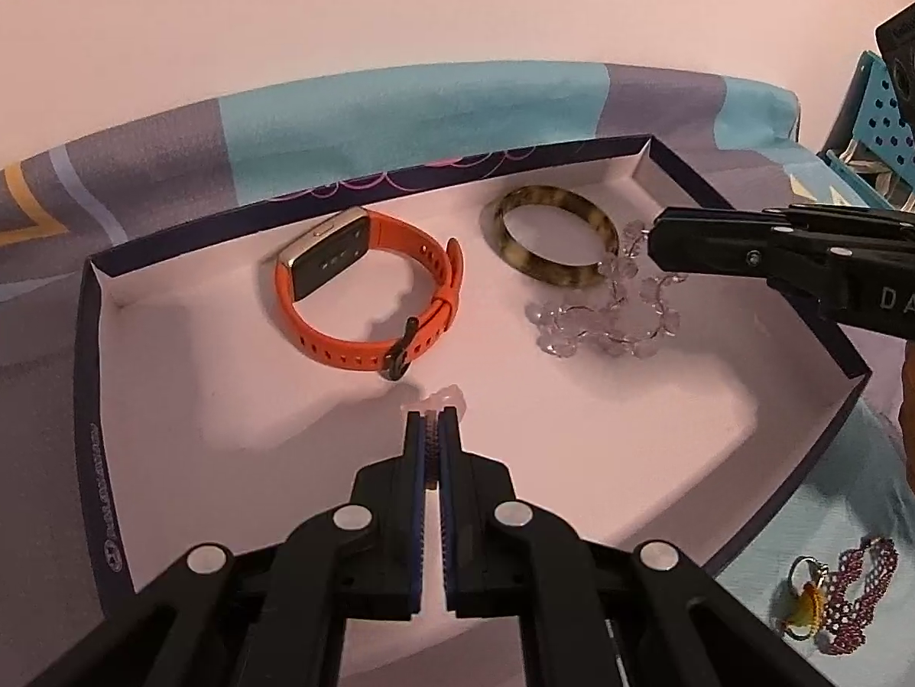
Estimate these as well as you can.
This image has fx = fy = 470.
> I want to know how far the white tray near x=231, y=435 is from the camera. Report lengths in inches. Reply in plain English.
Looking through the camera, the white tray near x=231, y=435 is about 5.6 inches away.
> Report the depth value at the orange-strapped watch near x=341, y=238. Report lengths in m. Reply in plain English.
Seen from the camera, the orange-strapped watch near x=341, y=238 lies at a depth of 0.177 metres.
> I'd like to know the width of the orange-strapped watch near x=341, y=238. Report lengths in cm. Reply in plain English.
The real-world width of the orange-strapped watch near x=341, y=238 is close to 6.7 centimetres.
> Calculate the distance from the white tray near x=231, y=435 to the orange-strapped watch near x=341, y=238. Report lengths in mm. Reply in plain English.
Going straight from the white tray near x=231, y=435 to the orange-strapped watch near x=341, y=238 covers 84 millimetres.
